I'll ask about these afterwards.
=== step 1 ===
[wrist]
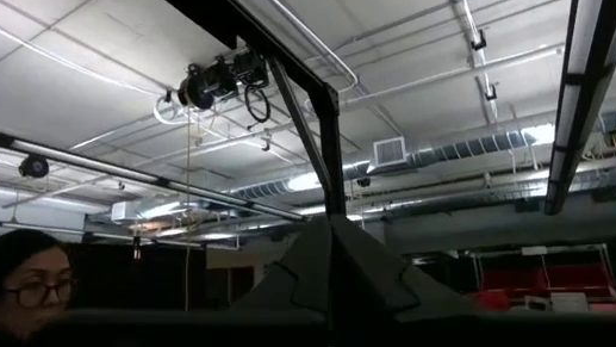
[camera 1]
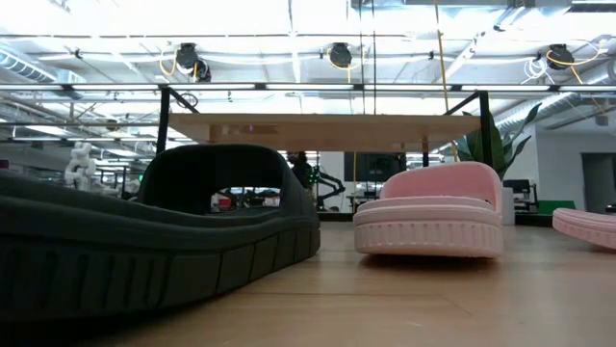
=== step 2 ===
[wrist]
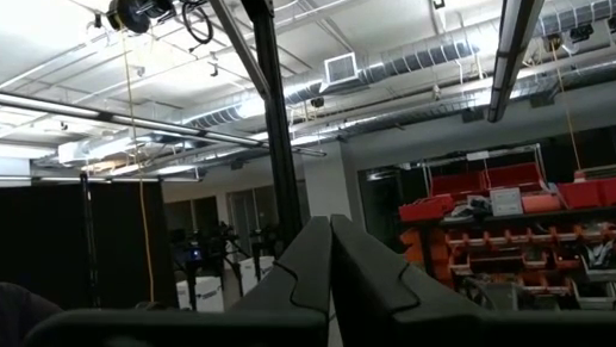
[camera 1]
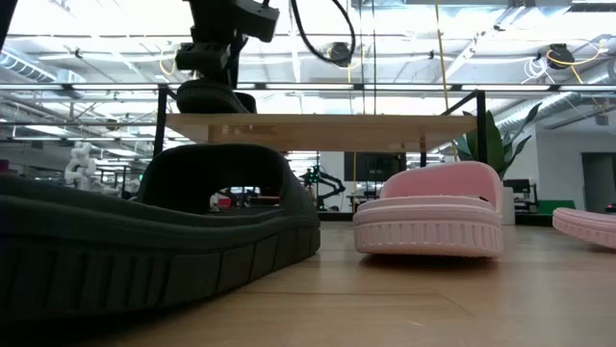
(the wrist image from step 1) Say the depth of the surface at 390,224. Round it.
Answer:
531 cm
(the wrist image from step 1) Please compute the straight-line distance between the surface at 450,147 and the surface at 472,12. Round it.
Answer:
163 cm
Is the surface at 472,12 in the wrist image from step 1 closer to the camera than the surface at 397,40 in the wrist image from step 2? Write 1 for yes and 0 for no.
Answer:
1
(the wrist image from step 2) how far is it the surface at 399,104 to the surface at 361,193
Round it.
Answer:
128 cm
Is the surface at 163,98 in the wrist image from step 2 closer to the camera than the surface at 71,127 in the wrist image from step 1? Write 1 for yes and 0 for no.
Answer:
0
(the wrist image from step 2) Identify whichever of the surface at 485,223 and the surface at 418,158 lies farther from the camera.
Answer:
the surface at 418,158
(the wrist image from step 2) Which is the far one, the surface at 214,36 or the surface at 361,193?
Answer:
the surface at 361,193
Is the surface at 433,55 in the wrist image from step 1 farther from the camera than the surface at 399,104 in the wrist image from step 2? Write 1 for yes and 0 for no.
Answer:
0
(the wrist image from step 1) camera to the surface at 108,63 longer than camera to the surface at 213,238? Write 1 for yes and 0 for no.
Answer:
0
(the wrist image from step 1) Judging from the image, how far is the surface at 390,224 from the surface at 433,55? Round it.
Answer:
288 cm
